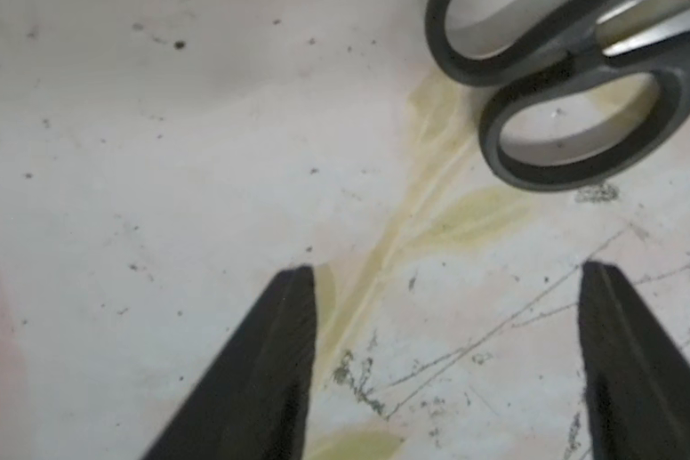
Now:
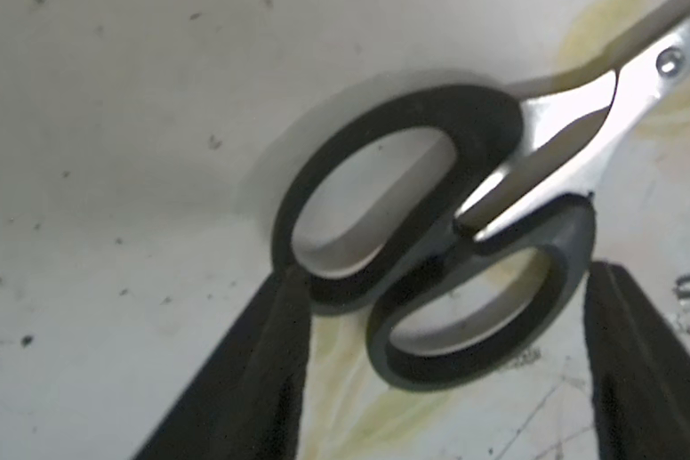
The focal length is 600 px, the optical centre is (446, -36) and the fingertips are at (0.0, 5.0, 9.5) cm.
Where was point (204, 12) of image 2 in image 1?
out of view
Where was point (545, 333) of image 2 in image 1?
[634, 167]
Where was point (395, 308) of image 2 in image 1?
[519, 97]
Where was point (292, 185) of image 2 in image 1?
out of view
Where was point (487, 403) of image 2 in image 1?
[557, 230]
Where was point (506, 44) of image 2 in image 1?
out of view
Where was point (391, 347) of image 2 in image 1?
[498, 140]
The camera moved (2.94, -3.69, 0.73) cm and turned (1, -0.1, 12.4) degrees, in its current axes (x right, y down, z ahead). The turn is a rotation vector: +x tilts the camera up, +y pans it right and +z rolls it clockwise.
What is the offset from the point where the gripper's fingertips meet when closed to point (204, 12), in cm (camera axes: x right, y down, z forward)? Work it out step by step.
Match in image 1: out of view, so can't triangulate
Depth ≈ 9.7 cm
Right of the camera = (x - centre x) · depth / focal length = (204 - 446) · 9.7 / 600 = -3.9 cm
Down from the camera = (y - centre y) · depth / focal length = (12 - (-36)) · 9.7 / 600 = 0.8 cm
Offset = (right, down, depth) - fingertips = (-3.9, 0.8, 9.7) - (0.0, 5.0, 9.5) = (-3.9, -4.2, 0.2) cm
Would closing now pinch that exact spot? no
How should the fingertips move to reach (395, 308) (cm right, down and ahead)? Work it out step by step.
Match in image 1: (519, 97)
Lens distortion: small
Without the rotation = (519, 97) rotated by (-1, 0.1, -12.4) degrees = (548, 89)
Disparity in y = 89 - 308 = -219 px
Pixels from centre = 89 - (-36) = 125 px
Depth = (focal length · move down - pixels from centre · move ahead) / disparity = (600 · (-3.69) - 125 · 0.73) / (-219) = (-2214 - 91.25) / (-219) = -2305.25 / (-219) = 10.5 cm
Right of the camera ≈ -0.9 cm
Down from the camera ≈ 5.6 cm
Offset = (right, down, depth) - fingertips = (-0.9, 5.6, 10.5) - (0.0, 5.0, 9.5) = (-0.9, 0.6, 1.0) cm
Would closing now pinch that exact spot? maybe
